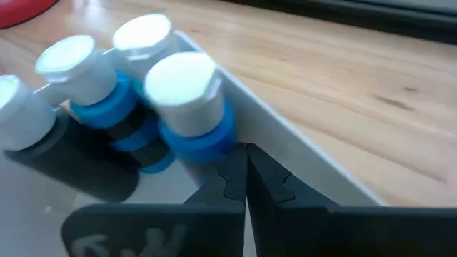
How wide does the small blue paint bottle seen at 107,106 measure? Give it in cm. 2.9 cm
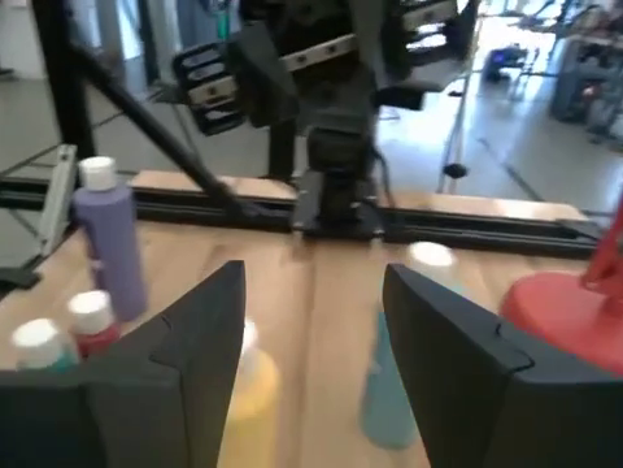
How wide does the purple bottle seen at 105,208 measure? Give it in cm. 4.2 cm
